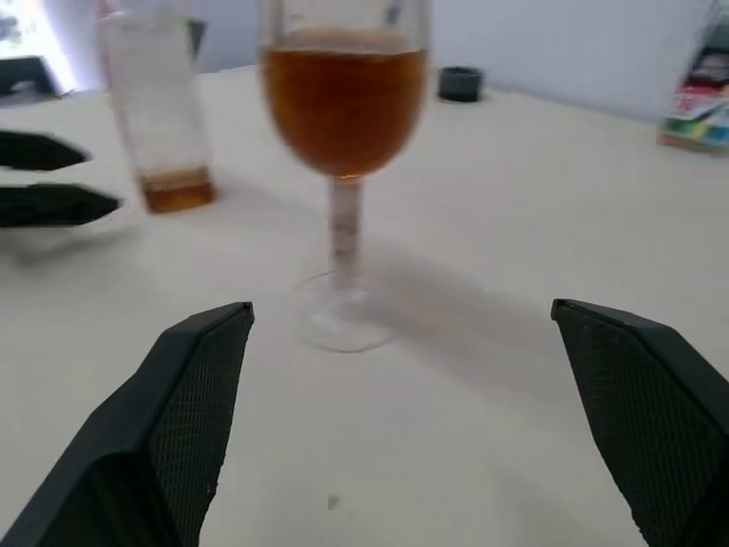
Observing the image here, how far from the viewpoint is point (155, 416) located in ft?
0.197

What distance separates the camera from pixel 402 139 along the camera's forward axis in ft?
0.608

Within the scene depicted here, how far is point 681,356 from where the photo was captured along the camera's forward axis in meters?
0.070

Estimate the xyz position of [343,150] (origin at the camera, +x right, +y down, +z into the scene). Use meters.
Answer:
(-0.006, -0.048, 0.176)

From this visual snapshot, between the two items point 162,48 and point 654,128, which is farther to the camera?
point 654,128

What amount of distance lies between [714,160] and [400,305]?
1.339 ft

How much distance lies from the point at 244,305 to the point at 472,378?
0.452 ft

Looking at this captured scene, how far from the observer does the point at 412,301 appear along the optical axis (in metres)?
0.252

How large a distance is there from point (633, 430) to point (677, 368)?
1.4 centimetres

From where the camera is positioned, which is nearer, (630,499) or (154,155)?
(630,499)

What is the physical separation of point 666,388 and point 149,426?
2.94 inches

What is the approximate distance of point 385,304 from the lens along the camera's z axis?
25.0cm

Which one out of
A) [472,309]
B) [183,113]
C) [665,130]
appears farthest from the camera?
[665,130]

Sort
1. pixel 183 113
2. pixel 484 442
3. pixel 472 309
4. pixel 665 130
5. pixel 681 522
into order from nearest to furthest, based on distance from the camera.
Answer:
pixel 681 522
pixel 484 442
pixel 472 309
pixel 183 113
pixel 665 130

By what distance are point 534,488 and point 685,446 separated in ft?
0.347

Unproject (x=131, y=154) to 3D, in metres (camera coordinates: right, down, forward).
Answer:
(-0.163, -0.086, 0.320)

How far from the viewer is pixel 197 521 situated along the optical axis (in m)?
0.071

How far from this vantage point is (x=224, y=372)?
0.084 meters

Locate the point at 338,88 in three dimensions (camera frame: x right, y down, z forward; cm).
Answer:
(-0.7, -6.6, 15.9)

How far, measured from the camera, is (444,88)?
1.966 ft

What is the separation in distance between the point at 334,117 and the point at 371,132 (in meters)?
0.016

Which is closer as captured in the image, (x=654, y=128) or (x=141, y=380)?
(x=141, y=380)

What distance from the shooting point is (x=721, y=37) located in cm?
44.4
